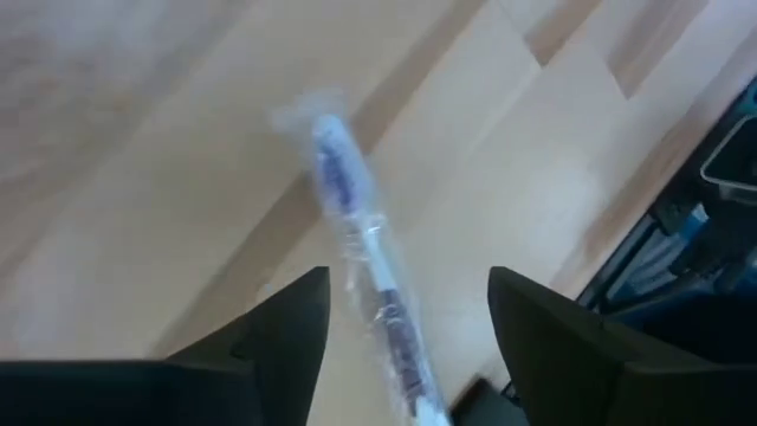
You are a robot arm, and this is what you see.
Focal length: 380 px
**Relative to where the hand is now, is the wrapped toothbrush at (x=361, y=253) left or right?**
left

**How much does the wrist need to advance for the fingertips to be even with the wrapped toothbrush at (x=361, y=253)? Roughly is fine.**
3 centimeters

